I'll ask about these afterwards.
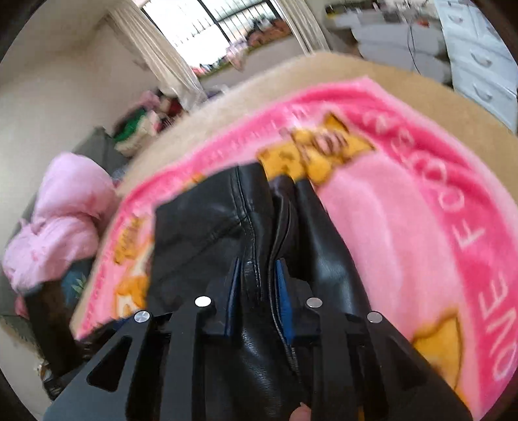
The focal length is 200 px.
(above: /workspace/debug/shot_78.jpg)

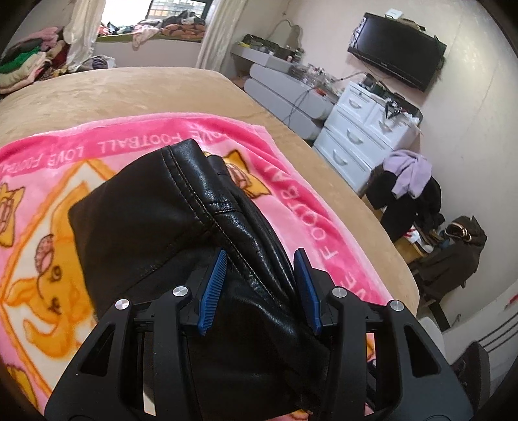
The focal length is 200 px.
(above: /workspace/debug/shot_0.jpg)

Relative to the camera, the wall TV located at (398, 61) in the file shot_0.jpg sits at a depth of 91.1cm.
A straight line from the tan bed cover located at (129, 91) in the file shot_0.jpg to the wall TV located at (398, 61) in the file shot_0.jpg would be 174.8cm long.
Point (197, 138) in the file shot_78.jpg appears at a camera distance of 83.5cm.
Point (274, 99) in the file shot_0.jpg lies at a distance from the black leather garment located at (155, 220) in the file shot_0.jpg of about 181.1cm.
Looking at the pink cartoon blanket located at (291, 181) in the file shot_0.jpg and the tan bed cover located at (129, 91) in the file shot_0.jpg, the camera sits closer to the pink cartoon blanket.
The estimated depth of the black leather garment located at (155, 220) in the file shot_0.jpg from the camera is 12.2cm.
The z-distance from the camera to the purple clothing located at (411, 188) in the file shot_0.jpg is 87.9cm.
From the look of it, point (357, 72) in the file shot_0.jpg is 130.1cm from the camera.
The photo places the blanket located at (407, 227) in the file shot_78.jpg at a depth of 16.9cm.
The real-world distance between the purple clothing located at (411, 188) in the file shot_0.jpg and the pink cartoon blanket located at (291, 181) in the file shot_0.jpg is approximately 88.6cm.
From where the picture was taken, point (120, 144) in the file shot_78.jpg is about 172.7cm away.
